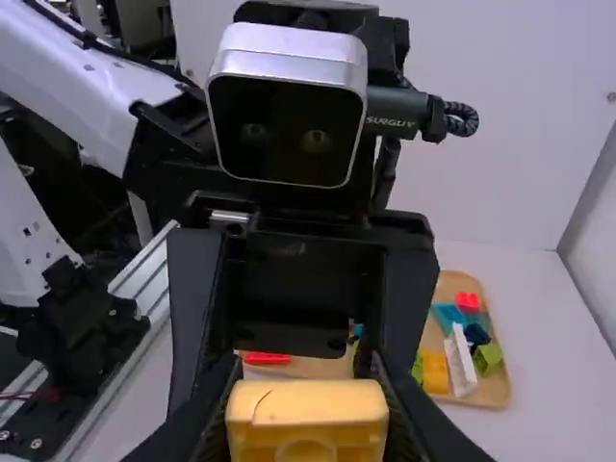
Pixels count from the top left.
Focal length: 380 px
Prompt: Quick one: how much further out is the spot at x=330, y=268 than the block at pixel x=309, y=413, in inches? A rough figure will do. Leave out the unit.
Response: 3

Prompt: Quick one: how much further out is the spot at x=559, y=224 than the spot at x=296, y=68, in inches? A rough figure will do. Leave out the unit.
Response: 26

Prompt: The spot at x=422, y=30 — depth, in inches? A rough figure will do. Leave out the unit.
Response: 24

